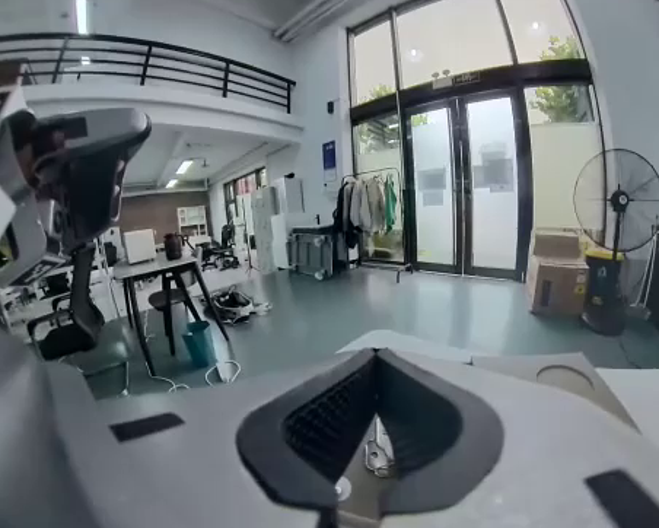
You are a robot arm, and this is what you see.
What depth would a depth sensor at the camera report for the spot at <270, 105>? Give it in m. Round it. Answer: 3.4 m from the camera.
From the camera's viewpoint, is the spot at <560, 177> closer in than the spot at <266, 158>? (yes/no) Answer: yes
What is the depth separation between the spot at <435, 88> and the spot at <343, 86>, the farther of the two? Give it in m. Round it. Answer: Just about 0.8 m.
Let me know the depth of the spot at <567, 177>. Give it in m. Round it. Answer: It's about 1.4 m away.
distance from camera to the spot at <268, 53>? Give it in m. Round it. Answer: The spot at <268, 53> sits about 3.0 m away.
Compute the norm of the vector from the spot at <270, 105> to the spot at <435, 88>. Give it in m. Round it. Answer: Around 2.8 m, point to point.
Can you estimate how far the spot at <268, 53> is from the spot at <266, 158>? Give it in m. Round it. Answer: Close to 2.2 m.
